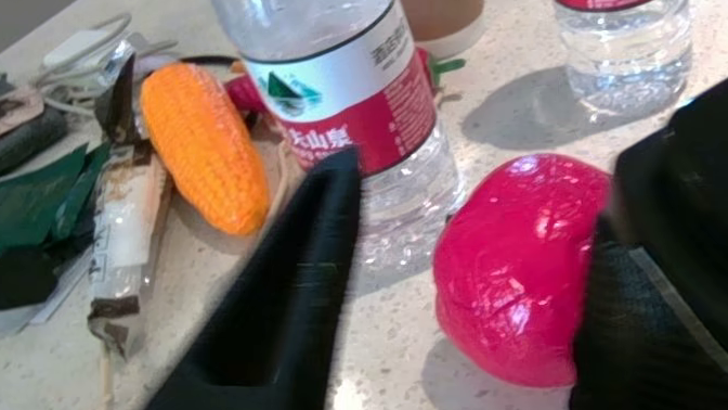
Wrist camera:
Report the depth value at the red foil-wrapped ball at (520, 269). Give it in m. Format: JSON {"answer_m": 0.216}
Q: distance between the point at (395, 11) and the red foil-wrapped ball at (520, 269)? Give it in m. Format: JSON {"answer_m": 0.107}
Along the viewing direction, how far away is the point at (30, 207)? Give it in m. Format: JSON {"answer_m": 0.434}
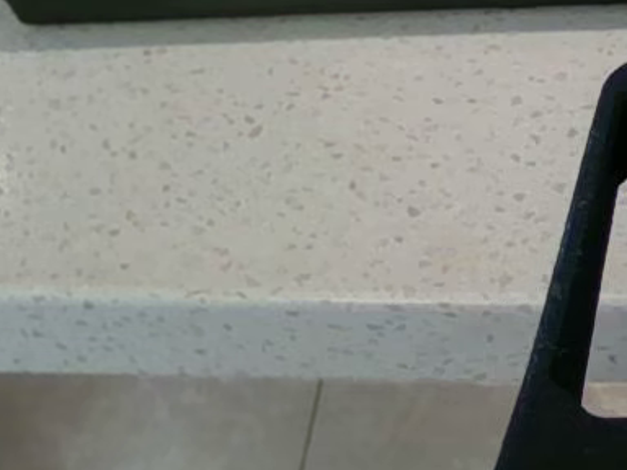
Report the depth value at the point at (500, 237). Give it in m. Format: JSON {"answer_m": 0.305}
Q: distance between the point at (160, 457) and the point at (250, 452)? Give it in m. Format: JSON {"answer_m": 0.098}
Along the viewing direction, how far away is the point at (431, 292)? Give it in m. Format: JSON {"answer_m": 0.298}
